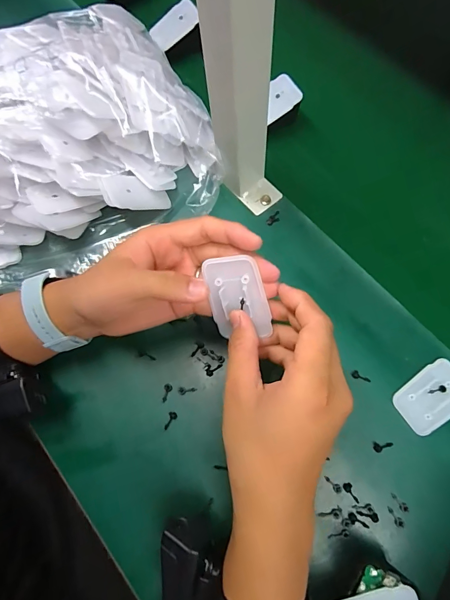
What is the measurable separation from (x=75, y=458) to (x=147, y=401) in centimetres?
7.9

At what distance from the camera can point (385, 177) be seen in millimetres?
410

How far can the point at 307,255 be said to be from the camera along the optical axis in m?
0.36

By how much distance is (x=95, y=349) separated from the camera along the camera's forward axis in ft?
1.13

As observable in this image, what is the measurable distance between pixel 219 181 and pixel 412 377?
0.899 ft

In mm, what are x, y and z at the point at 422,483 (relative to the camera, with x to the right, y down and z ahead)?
(169, 157, 290)

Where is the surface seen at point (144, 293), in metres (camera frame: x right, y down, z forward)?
(-0.054, -0.004, 0.236)

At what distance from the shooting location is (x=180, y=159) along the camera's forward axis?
15.74 inches

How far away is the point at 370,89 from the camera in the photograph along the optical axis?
420mm

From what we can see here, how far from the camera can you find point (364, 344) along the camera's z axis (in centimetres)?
32.9

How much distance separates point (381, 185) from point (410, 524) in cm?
35.1

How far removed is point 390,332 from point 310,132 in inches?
10.08

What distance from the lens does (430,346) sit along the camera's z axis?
1.066ft

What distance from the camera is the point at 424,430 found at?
301 mm

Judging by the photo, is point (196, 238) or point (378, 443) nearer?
point (196, 238)

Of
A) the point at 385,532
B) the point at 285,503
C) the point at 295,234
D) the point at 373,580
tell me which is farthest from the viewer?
the point at 295,234

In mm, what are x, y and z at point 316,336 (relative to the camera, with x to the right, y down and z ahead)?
(55, 22, 205)

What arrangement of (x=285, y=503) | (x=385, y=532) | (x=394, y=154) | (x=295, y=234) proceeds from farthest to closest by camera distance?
1. (x=394, y=154)
2. (x=295, y=234)
3. (x=385, y=532)
4. (x=285, y=503)

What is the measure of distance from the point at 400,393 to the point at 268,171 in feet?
0.94

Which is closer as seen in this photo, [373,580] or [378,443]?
[373,580]

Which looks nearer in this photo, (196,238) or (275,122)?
(196,238)

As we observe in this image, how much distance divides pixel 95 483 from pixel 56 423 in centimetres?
6.6

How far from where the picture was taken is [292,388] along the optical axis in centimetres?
19.8
